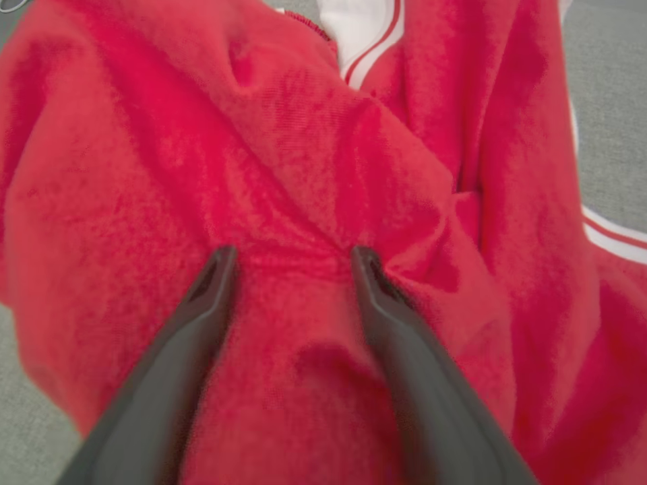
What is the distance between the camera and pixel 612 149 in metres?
0.158

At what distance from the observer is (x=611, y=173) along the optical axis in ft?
0.504

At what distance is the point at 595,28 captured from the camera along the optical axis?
0.198 metres

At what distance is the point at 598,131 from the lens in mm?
163

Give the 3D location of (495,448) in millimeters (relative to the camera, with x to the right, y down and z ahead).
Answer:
(28, 33, 54)

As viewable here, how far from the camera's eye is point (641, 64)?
18.2cm

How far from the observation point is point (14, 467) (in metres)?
0.134

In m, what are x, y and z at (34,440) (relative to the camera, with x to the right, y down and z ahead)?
(-0.129, 0.089, 0.136)

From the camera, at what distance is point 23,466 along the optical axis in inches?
5.25

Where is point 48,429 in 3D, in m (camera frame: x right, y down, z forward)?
(-0.122, 0.084, 0.137)

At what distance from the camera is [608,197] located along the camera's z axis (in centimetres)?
14.9

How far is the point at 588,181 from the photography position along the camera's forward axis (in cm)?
15.3
